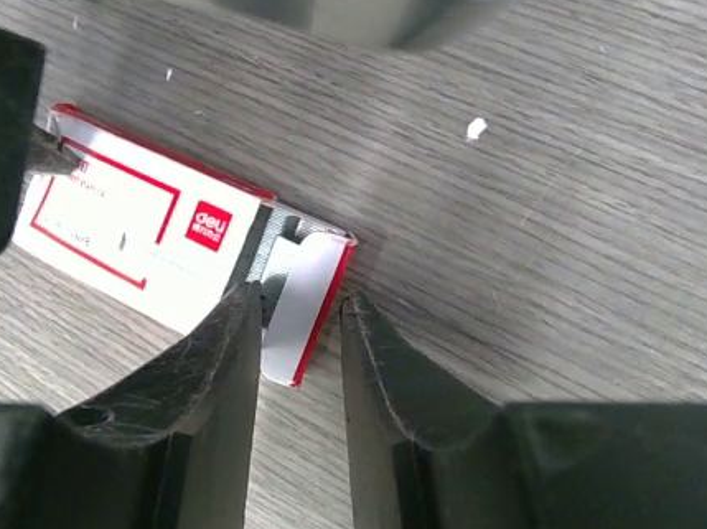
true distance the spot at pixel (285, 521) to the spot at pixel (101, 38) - 14 centimeters
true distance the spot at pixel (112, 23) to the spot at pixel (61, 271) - 7 centimeters
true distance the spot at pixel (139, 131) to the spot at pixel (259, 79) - 4 centimeters
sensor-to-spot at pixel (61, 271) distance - 18 centimeters
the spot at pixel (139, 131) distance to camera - 17 centimeters
